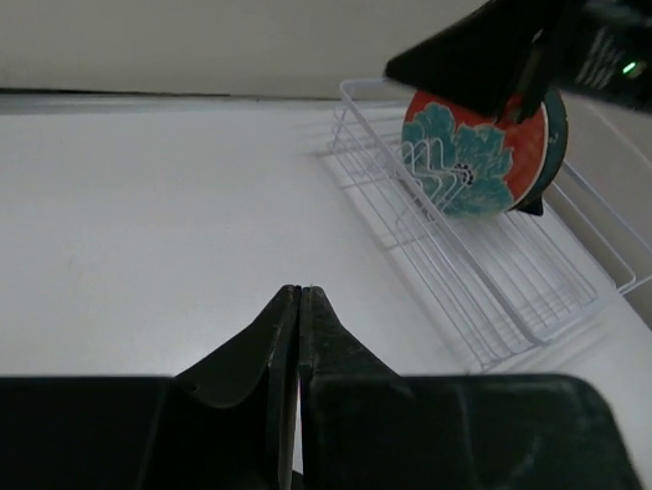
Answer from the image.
* **the spot at x=65, y=13 or the spot at x=614, y=91 in front:** spot at x=614, y=91
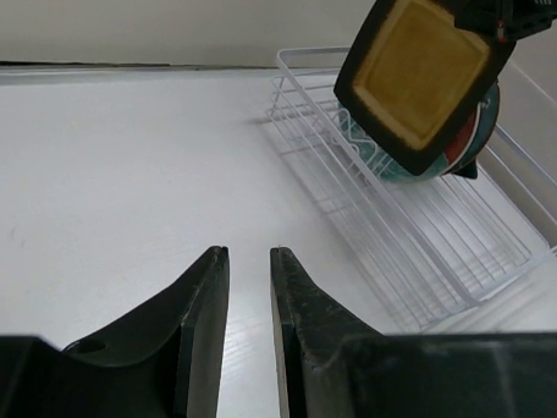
* **the spot at x=495, y=53 or the spot at x=534, y=127 in front:** spot at x=495, y=53
